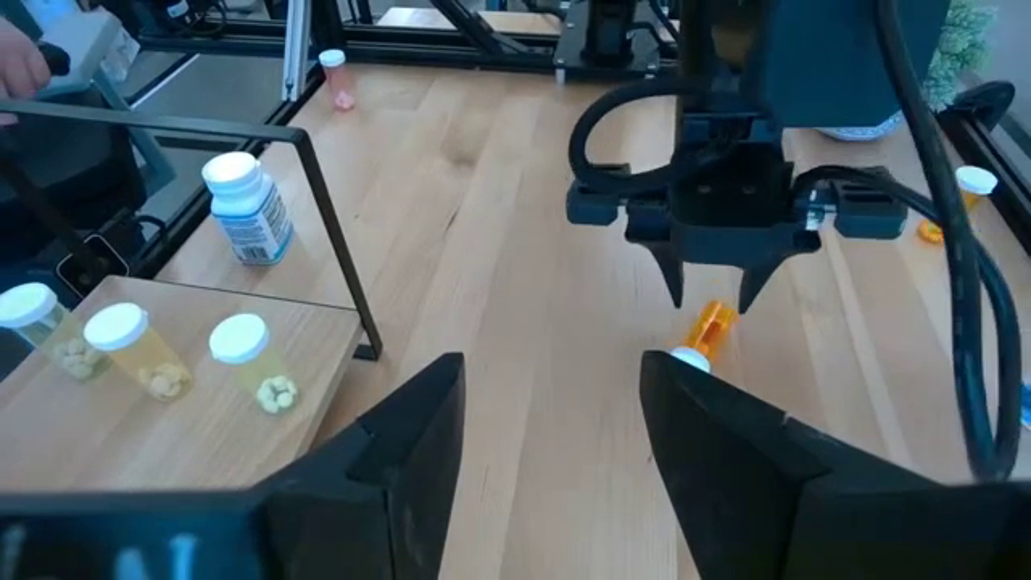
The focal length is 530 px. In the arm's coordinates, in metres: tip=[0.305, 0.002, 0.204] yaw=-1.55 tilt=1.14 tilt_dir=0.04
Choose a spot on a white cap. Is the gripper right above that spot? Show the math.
White cap: pixel (237, 340)
Going straight down, the gripper lands: below the image
Error right in the image ~ -0.149 m
Error up in the image ~ 0.097 m
Image right, in the arm's axes = (cos(yaw), sin(yaw)) = (cos(-1.55), sin(-1.55)) = (0.021, -1.000)
Image up, in the arm's axes = (-sin(yaw), cos(yaw)) = (1.000, 0.021)
Move = error right * image right + error up * image up = -0.149 * (0.021, -1.000) + 0.097 * (1.000, 0.021) = (0.094, 0.151) m
Target = tip + move = (0.305, 0.002) + (0.094, 0.151) = (0.399, 0.153) m
Distance to move = sqrt(0.094**2 + 0.151**2) = 0.178 m
Lined up (within 0.02 m)? 0.178 >= 0.02, so no
